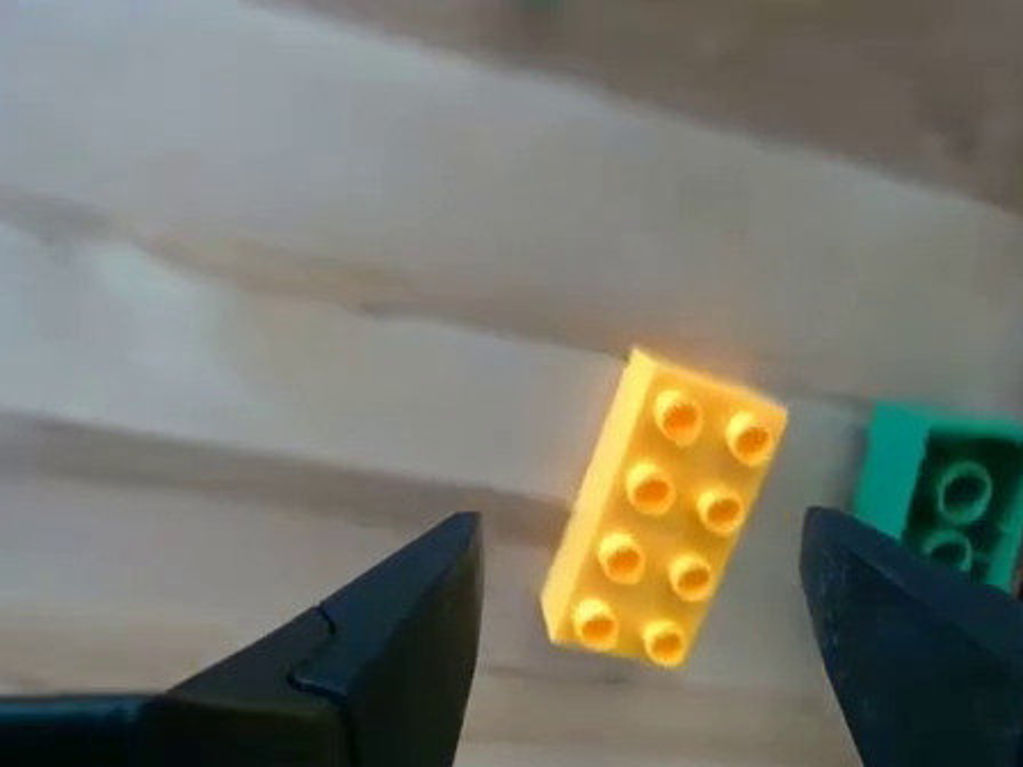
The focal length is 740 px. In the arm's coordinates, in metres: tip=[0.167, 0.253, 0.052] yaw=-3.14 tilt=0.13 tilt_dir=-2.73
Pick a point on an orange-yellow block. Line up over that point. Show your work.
Orange-yellow block: at (663, 507)
Spot straight below the gripper: (605, 430)
Offset right in the picture ≈ 0.011 m
Offset up in the picture ≈ -0.013 m
Picture right, in the arm's axes = (cos(yaw), sin(yaw)) = (cos(-3.14), sin(-3.14)) = (-1.000, -0.002)
Picture up, in the arm's axes = (-sin(yaw), cos(yaw)) = (0.002, -1.000)
Move = offset right × picture right + offset up × picture up = 0.011 × (-1.000, -0.002) + (-0.013) × (0.002, -1.000) = (-0.011, 0.013) m
Goal = tip + move = (0.167, 0.253) + (-0.011, 0.013) = (0.156, 0.266) m
Length of the move = √((-0.011)² + 0.013²) = 0.017 m
Lined up already (within 0.02 m)? 0.017 < 0.02, so yes
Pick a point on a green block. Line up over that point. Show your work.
Green block: at (948, 489)
Spot straight below the gripper: (605, 430)
Offset right in the picture ≈ 0.078 m
Offset up in the picture ≈ -0.015 m
Picture right, in the arm's axes = (cos(yaw), sin(yaw)) = (cos(-3.14), sin(-3.14)) = (-1.000, -0.002)
Picture up, in the arm's axes = (-sin(yaw), cos(yaw)) = (0.002, -1.000)
Move = offset right × picture right + offset up × picture up = 0.078 × (-1.000, -0.002) + (-0.015) × (0.002, -1.000) = (-0.078, 0.015) m
Goal = tip + move = (0.167, 0.253) + (-0.078, 0.015) = (0.089, 0.268) m
Length of the move = √((-0.078)² + 0.015²) = 0.079 m
Lined up already (within 0.02 m)? 0.079 ≥ 0.02, so no
